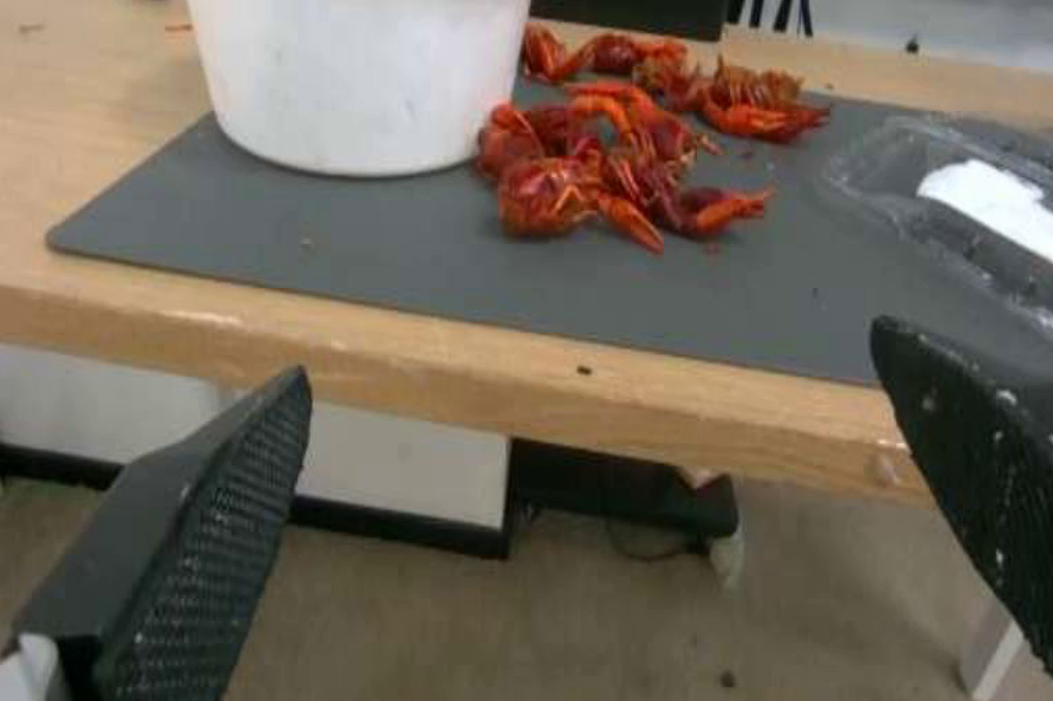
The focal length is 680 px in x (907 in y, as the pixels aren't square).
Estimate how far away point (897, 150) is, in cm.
42.5
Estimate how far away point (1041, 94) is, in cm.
73.1
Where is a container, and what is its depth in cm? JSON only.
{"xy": [358, 24], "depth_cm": 33.0}
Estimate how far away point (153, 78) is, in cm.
46.7
